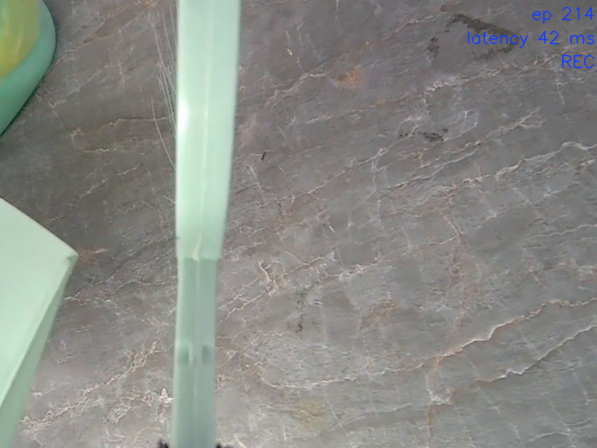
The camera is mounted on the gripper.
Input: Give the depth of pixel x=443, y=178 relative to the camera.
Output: 317 mm
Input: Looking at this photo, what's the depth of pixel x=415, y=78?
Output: 329 mm
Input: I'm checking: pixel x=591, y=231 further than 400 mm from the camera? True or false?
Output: false
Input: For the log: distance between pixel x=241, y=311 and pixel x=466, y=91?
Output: 196 mm
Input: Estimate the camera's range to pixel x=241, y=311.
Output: 324 mm
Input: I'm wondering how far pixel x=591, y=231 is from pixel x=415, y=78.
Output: 128 mm
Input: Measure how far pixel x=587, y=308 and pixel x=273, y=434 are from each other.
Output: 190 mm
